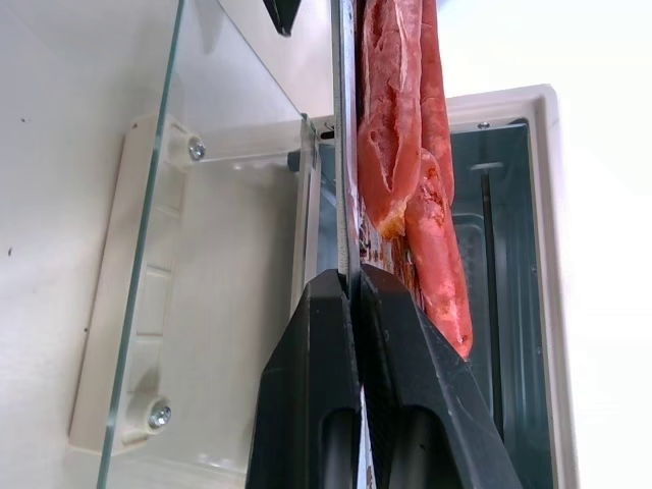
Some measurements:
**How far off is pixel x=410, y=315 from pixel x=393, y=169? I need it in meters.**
~0.039 meters.

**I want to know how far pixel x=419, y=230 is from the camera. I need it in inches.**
~4.7 inches.

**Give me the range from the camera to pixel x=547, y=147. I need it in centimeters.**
~22.3 centimeters.

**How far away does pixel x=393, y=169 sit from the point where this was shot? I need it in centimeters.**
~9.5 centimeters.

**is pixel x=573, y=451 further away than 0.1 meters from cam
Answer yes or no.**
Yes.

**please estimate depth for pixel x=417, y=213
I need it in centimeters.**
~11.7 centimeters.

